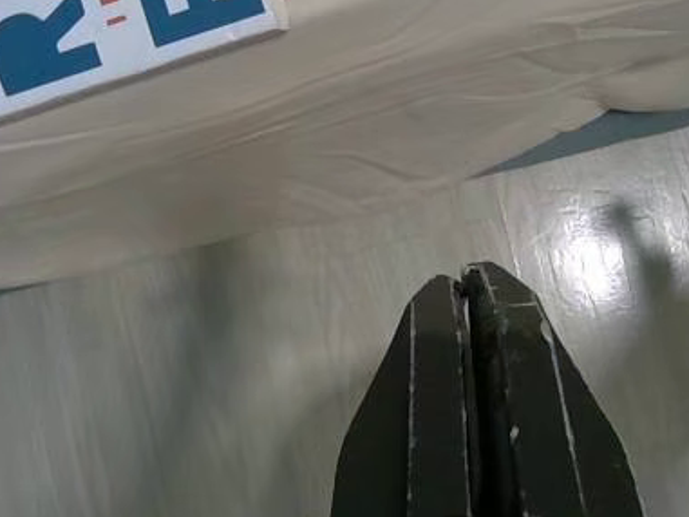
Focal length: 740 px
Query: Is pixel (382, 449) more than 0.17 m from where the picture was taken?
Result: No.
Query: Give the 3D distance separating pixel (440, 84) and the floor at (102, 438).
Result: About 0.579 m.
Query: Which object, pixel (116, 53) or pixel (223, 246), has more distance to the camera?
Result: Pixel (223, 246).
